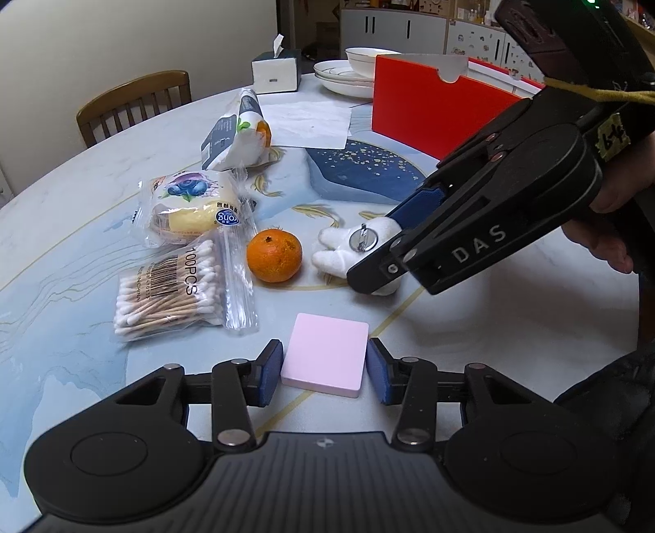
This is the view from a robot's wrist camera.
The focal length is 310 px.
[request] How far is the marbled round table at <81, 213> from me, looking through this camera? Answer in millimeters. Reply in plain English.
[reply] The marbled round table at <81, 213> has a depth from the camera of 280 millimeters.
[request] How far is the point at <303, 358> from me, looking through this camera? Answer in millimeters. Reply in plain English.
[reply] The point at <303, 358> has a depth from the camera of 153 millimeters.
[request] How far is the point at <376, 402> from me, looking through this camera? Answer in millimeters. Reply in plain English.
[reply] The point at <376, 402> has a depth from the camera of 150 millimeters.
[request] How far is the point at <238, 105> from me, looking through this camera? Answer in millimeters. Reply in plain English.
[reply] The point at <238, 105> has a depth from the camera of 300 millimeters.
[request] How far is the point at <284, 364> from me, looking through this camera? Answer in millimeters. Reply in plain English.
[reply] The point at <284, 364> has a depth from the camera of 151 millimeters.
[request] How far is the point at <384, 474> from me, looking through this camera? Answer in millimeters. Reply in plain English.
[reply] The point at <384, 474> has a depth from the camera of 49 millimeters.
